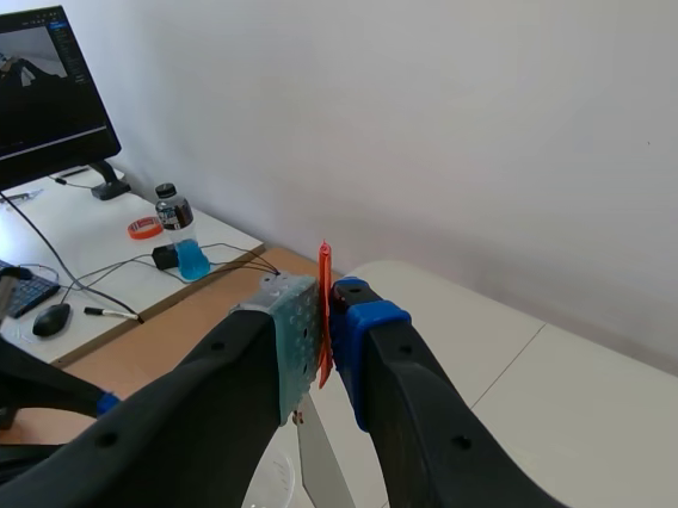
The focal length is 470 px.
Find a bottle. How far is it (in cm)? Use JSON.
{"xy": [174, 211], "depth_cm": 98.2}
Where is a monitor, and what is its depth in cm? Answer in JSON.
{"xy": [47, 125], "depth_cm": 118.6}
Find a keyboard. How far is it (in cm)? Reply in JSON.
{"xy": [36, 291], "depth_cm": 106.9}
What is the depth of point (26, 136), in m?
1.16
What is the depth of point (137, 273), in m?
1.12
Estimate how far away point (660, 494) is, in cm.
39.2
